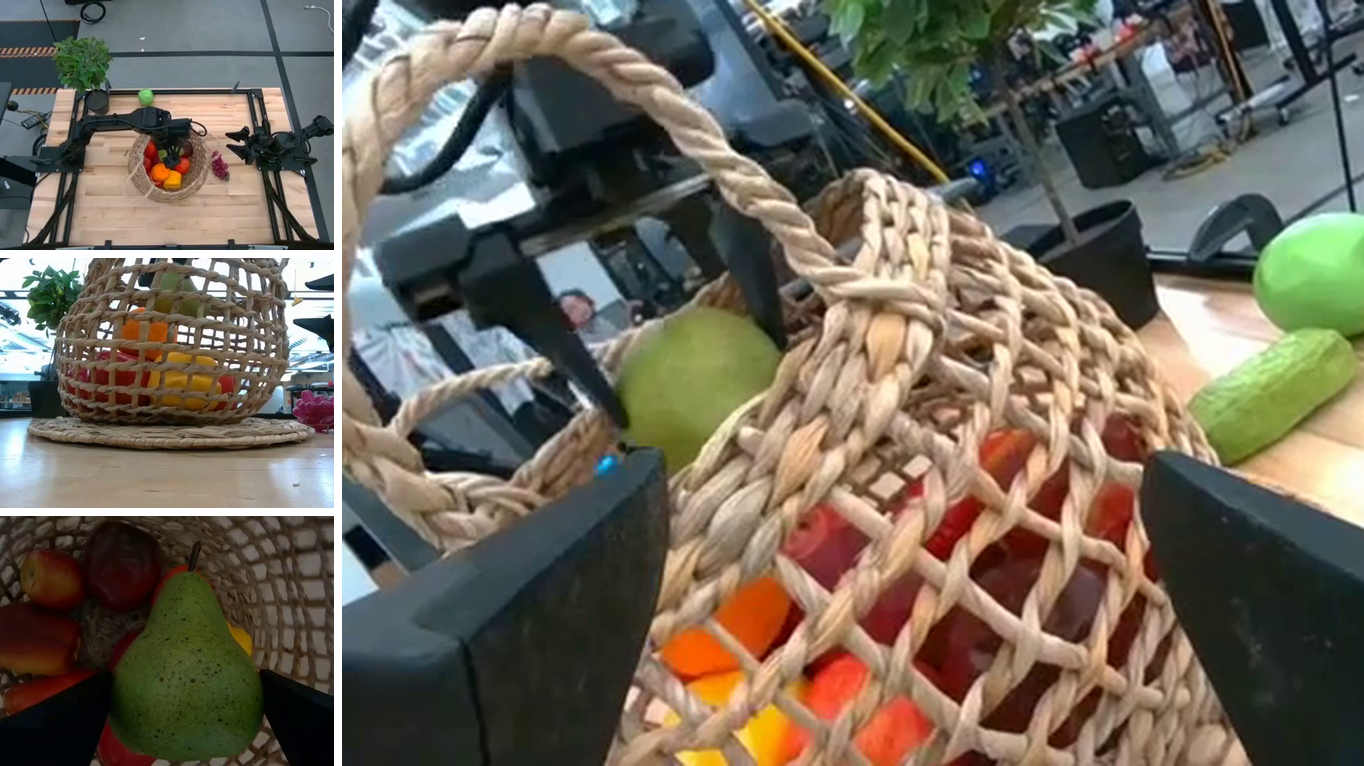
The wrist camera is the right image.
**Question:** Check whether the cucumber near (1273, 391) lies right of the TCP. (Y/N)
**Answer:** Y

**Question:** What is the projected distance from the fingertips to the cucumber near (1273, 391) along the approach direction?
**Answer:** ~30.2 cm

